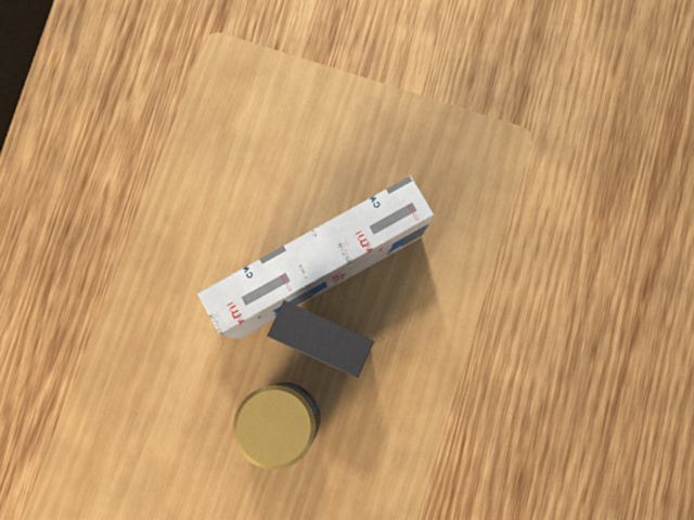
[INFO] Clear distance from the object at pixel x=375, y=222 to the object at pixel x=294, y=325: 0.4cm
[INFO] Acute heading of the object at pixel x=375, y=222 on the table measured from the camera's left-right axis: 29 degrees
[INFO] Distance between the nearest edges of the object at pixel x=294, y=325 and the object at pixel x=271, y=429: 3.4cm
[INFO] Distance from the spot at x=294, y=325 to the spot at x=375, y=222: 12.3cm
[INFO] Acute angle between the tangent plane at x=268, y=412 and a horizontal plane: 0 degrees
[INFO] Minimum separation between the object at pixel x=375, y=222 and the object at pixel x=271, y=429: 5.9cm
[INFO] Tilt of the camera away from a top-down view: 8 degrees
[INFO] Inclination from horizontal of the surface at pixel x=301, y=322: 0 degrees
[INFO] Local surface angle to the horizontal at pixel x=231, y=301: 0 degrees
